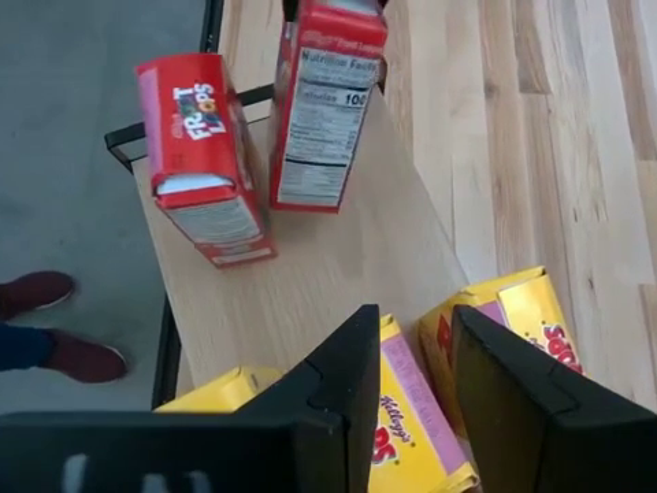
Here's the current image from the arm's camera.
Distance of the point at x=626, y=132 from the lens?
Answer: Around 19.4 in.
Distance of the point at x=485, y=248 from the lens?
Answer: Around 18.1 in.
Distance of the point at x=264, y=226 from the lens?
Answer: Around 10.2 in.
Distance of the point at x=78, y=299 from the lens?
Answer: Around 54.1 in.
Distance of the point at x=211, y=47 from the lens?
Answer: Around 21.5 in.
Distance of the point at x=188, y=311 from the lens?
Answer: Around 12.0 in.
